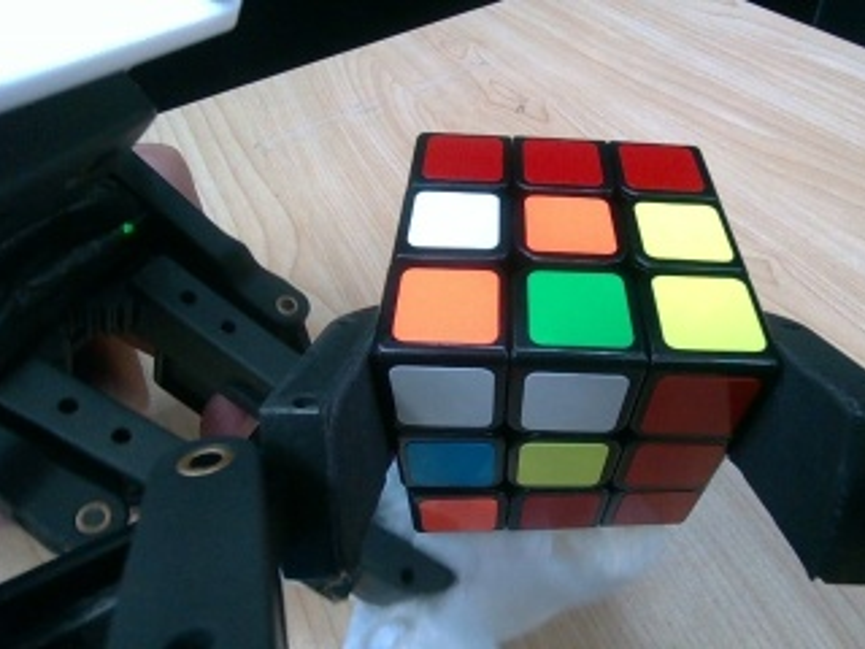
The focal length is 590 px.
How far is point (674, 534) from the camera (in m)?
0.17
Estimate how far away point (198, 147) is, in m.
0.34
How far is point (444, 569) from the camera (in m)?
0.12
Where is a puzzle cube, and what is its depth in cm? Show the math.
Location: (577, 361)
Endpoints: (379, 332), (763, 332)
Apparent span = 763 - 379 = 384 px
Physical span ≈ 4.8 cm
Distance from the camera = focal length × physical span / apparent span = 590 × 4.8 / 384 = 7.4 cm
